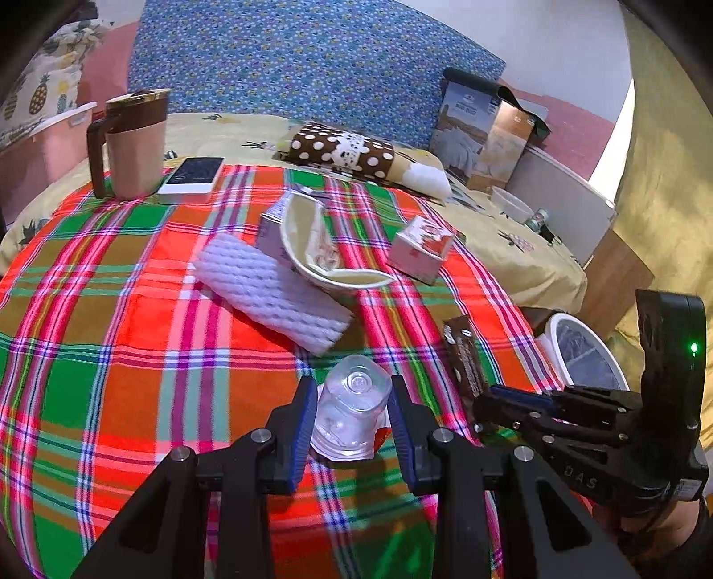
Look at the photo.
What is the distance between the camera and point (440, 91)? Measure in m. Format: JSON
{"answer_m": 1.060}
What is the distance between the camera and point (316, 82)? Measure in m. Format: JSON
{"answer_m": 0.937}
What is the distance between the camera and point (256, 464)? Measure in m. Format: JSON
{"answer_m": 0.066}
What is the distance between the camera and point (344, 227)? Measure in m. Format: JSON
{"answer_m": 0.296}
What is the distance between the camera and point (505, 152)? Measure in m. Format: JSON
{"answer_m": 1.004}
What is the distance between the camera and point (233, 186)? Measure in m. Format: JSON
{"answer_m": 0.296}
